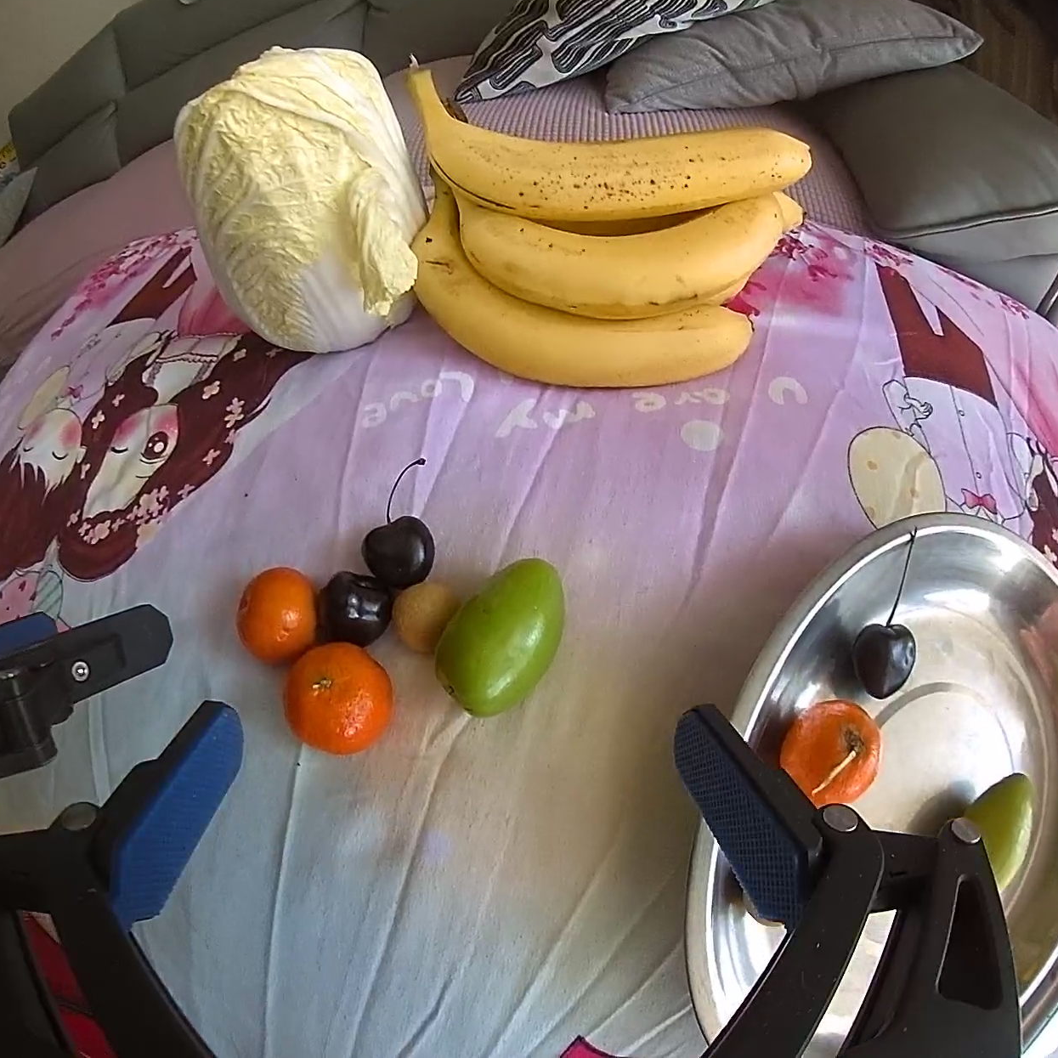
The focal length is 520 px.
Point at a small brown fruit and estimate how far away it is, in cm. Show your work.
Location: (425, 618)
Edge pixels: (404, 645), (438, 583)
Span in the image = √((438 - 404)² + (645 - 583)²) = 71 px
True span ≈ 2.6 cm
Distance from the camera = focal length · true span / span in the image = 520 · 2.6 / 71 = 19.0 cm
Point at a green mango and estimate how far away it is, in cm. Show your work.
Location: (502, 636)
Edge pixels: (451, 693), (562, 583)
Span in the image = √((562 - 451)² + (693 - 583)²) = 156 px
True span ≈ 5.3 cm
Distance from the camera = focal length · true span / span in the image = 520 · 5.3 / 156 = 17.7 cm
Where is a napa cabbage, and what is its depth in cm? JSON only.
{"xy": [301, 199], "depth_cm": 16.4}
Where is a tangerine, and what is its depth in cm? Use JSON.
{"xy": [831, 753], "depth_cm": 12.2}
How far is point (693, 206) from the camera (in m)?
0.176
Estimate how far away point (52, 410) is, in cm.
32.1
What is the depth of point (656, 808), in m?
0.154
